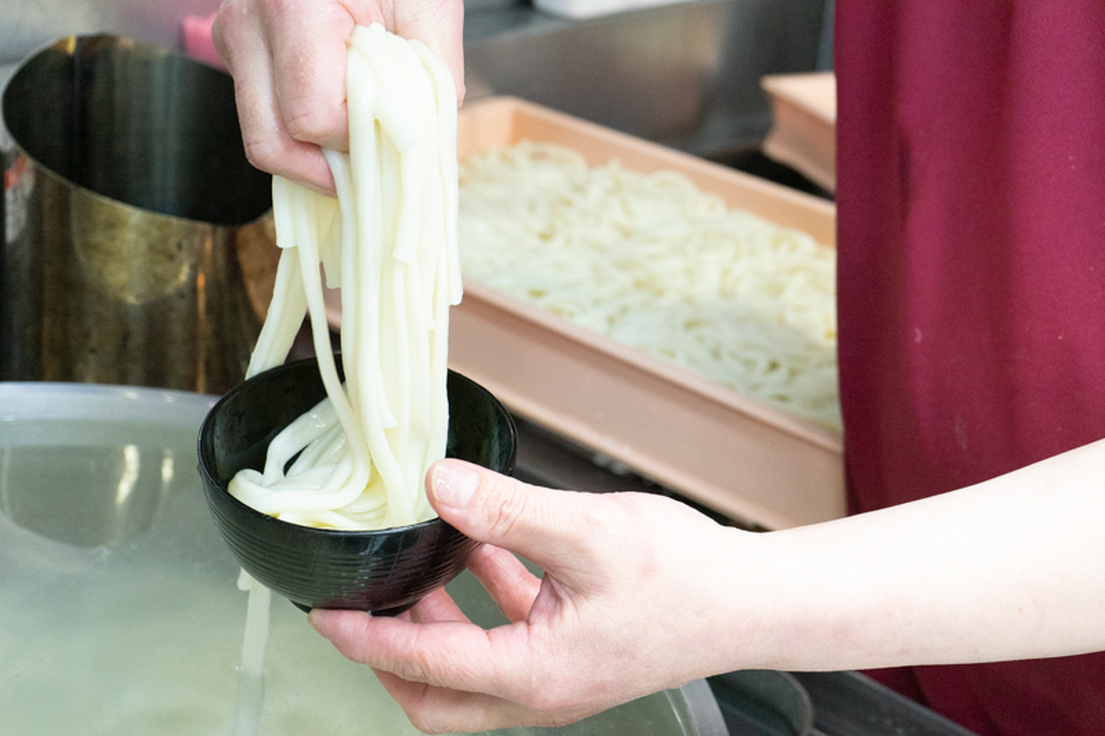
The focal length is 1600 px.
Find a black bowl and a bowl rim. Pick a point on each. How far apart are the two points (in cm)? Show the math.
Black bowl: pixel (323, 550), depth ≈ 60.2 cm
Bowl rim: pixel (318, 530), depth ≈ 59.6 cm
Offset in the image plane ≈ 0.8 cm
Depth offset = 60.2 - 59.6 = 0.6 cm
Straight-line distance = √(offset in the image plane² + depth offset²) = √(0.8² + 0.6²) = 1.0 cm
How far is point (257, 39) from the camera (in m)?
0.648
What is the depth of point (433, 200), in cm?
67.0
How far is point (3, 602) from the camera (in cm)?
77.2
